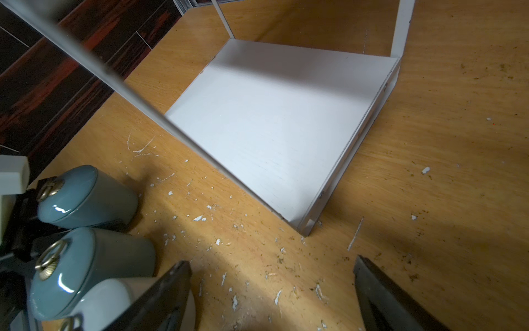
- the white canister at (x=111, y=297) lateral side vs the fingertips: left
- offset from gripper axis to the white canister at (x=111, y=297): left by 4.7 in; down by 2.3 in
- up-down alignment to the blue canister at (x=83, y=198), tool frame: down by 1.8 in
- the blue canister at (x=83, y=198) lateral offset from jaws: left by 8.9 in
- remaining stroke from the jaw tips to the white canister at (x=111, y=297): 0.8 in
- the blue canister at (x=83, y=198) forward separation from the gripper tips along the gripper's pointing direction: 4.7 in
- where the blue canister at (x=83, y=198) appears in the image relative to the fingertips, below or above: above
